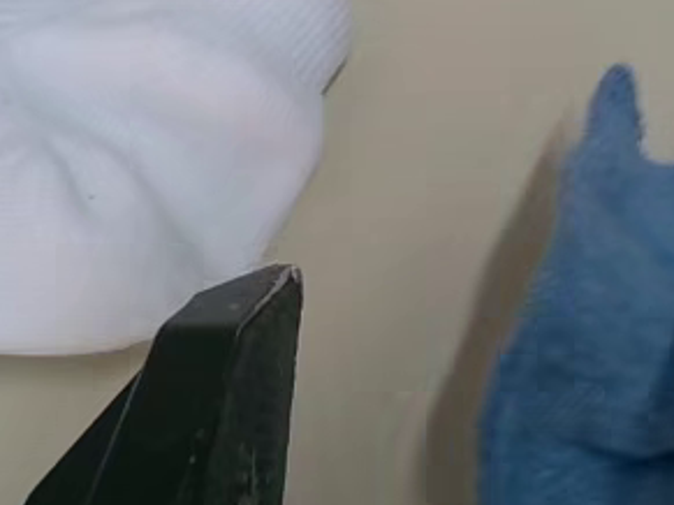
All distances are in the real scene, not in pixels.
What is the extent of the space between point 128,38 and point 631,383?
0.290 ft

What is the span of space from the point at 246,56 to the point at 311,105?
12mm

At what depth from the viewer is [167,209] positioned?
0.124 meters

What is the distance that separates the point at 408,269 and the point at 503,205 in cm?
1.9

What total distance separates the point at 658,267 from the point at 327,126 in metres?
0.059

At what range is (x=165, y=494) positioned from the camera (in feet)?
0.204

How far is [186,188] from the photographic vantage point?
0.127 metres

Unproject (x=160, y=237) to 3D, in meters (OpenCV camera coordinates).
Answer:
(-0.022, -0.002, 0.120)

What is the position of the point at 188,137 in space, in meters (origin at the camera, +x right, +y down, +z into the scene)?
(-0.021, -0.016, 0.130)

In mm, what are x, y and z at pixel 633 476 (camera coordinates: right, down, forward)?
(31, 23, 95)

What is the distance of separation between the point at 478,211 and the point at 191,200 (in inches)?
1.64

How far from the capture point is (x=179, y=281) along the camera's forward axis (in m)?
0.117

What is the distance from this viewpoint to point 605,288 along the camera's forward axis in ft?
0.330

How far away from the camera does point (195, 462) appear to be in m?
0.064

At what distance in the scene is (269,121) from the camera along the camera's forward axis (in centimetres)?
13.4

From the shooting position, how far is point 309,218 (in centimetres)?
13.3

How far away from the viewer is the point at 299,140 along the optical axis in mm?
134

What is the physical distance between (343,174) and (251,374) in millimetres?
67
